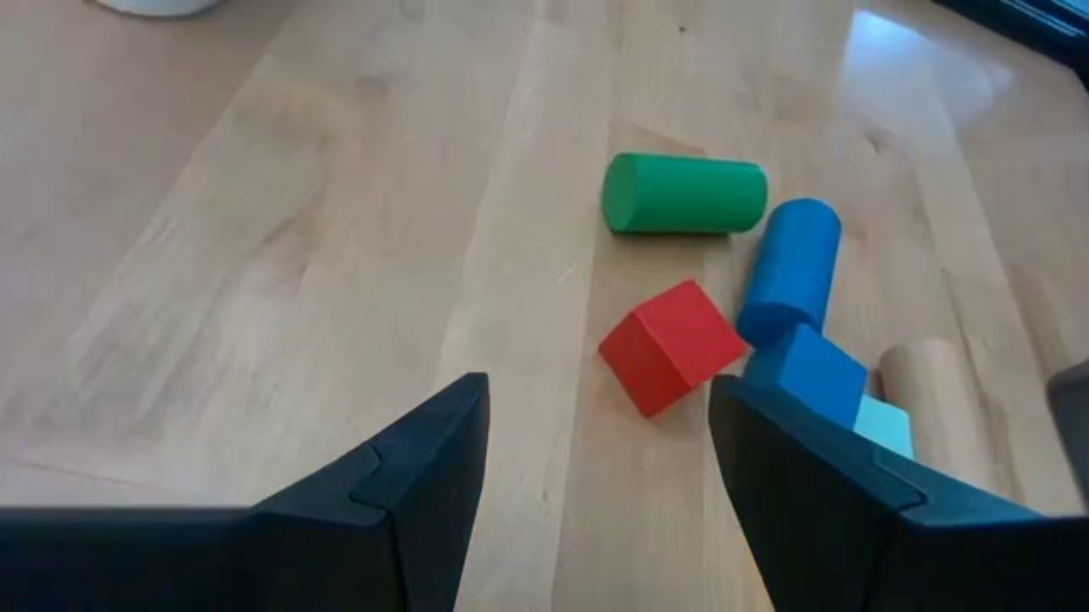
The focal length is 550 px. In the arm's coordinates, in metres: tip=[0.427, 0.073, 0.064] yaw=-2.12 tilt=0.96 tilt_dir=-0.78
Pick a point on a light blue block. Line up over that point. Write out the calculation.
Light blue block: at (882, 424)
Where the gripper would land: (514, 491)
Gap right in the image: about 0.129 m
Gap up in the image: about 0.029 m
Image right, in the arm's axes = (cos(yaw), sin(yaw)) = (cos(-2.12), sin(-2.12)) = (-0.522, -0.853)
Image up, in the arm's axes = (-sin(yaw), cos(yaw)) = (0.853, -0.522)
Move = gap right * image right + gap up * image up = 0.129 * (-0.522, -0.853) + 0.029 * (0.853, -0.522) = (-0.043, -0.125) m
Target = tip + move = (0.427, 0.073) + (-0.043, -0.125) = (0.384, -0.052) m
Length of the move = sqrt((-0.043)^2 + (-0.125)^2) = 0.132 m
Lined up to begin with (within 0.02 m)? 0.132 >= 0.02, so no
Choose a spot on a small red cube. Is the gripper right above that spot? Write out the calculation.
Small red cube: at (674, 342)
Where the gripper would land: (514, 491)
Gap right in the image: about 0.041 m
Gap up in the image: about 0.040 m
Image right, in the arm's axes = (cos(yaw), sin(yaw)) = (cos(-2.12), sin(-2.12)) = (-0.522, -0.853)
Image up, in the arm's axes = (-sin(yaw), cos(yaw)) = (0.853, -0.522)
Move = gap right * image right + gap up * image up = 0.041 * (-0.522, -0.853) + 0.040 * (0.853, -0.522) = (0.013, -0.056) m
Target = tip + move = (0.427, 0.073) + (0.013, -0.056) = (0.440, 0.017) m
Length of the move = sqrt(0.013^2 + (-0.056)^2) = 0.057 m
Lined up (within 0.02 m)? 0.057 >= 0.02, so no
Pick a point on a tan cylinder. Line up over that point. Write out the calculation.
Tan cylinder: at (924, 368)
Where the gripper would land: (514, 491)
Gap right in the image: about 0.153 m
Gap up in the image: about 0.053 m
Image right, in the arm's axes = (cos(yaw), sin(yaw)) = (cos(-2.12), sin(-2.12)) = (-0.522, -0.853)
Image up, in the arm's axes = (-sin(yaw), cos(yaw)) = (0.853, -0.522)
Move = gap right * image right + gap up * image up = 0.153 * (-0.522, -0.853) + 0.053 * (0.853, -0.522) = (-0.035, -0.158) m
Target = tip + move = (0.427, 0.073) + (-0.035, -0.158) = (0.392, -0.085) m
Length of the move = sqrt((-0.035)^2 + (-0.158)^2) = 0.162 m
Lined up to begin with (within 0.02 m)? 0.162 >= 0.02, so no
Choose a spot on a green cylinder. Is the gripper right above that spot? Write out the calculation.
Green cylinder: at (671, 194)
Where the gripper would land: (514, 491)
Gap right in the image: about 0.049 m
Gap up in the image: about 0.106 m
Image right, in the arm's axes = (cos(yaw), sin(yaw)) = (cos(-2.12), sin(-2.12)) = (-0.522, -0.853)
Image up, in the arm's axes = (-sin(yaw), cos(yaw)) = (0.853, -0.522)
Move = gap right * image right + gap up * image up = 0.049 * (-0.522, -0.853) + 0.106 * (0.853, -0.522) = (0.065, -0.097) m
Target = tip + move = (0.427, 0.073) + (0.065, -0.097) = (0.492, -0.024) m
Length of the move = sqrt(0.065^2 + (-0.097)^2) = 0.117 m
Lined up (within 0.02 m)? 0.117 >= 0.02, so no
